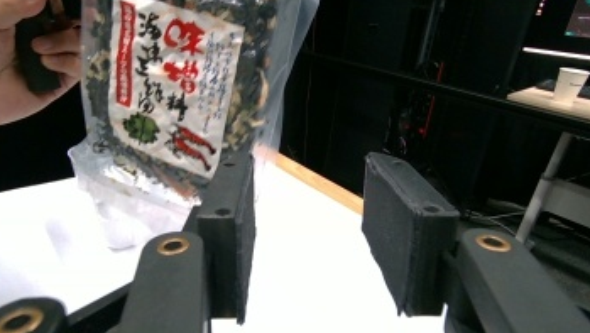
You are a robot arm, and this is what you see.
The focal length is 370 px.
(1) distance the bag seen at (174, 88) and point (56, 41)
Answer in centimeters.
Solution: about 11.0 centimetres
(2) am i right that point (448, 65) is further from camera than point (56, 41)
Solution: yes
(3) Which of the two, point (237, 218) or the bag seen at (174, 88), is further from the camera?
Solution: the bag seen at (174, 88)
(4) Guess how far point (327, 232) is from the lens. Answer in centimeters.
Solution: about 52.7 centimetres
